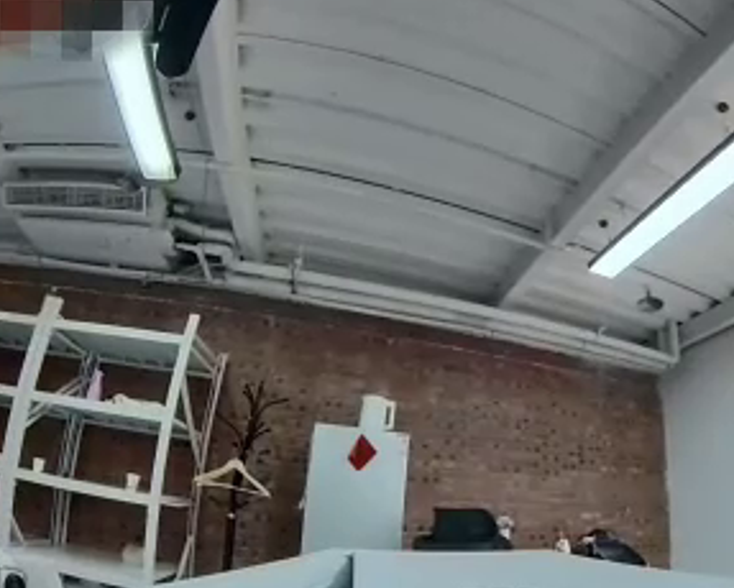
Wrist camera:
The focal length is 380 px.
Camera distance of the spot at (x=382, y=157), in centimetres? 221.4 cm
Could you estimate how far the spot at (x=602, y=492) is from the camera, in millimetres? 2338 mm
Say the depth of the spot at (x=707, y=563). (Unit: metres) 1.653 m
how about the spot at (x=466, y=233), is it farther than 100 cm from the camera yep
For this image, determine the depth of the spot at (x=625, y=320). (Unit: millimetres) 2886 mm
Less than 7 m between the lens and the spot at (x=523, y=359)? yep
